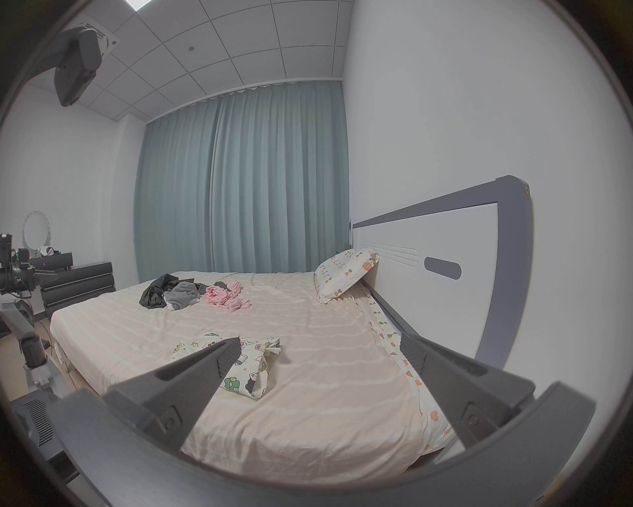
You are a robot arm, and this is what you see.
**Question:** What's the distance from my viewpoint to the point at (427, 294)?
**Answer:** The point at (427, 294) sits about 454 mm away.

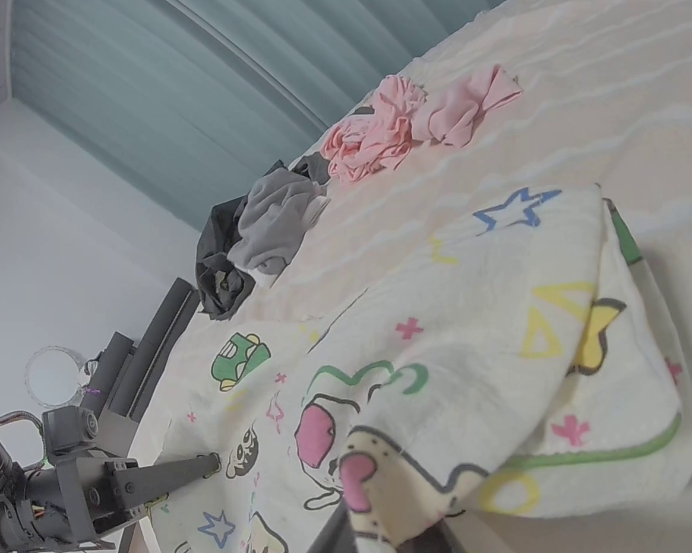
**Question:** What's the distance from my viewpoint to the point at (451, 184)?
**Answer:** The point at (451, 184) sits about 253 mm away.

